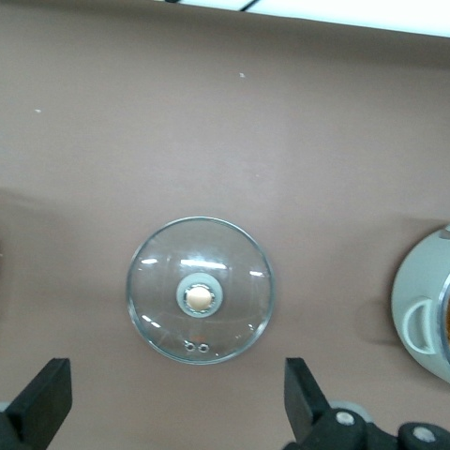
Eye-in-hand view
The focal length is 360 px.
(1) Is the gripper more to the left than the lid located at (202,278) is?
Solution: yes
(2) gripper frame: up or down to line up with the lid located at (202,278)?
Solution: down
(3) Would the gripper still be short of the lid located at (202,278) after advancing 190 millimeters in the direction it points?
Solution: yes
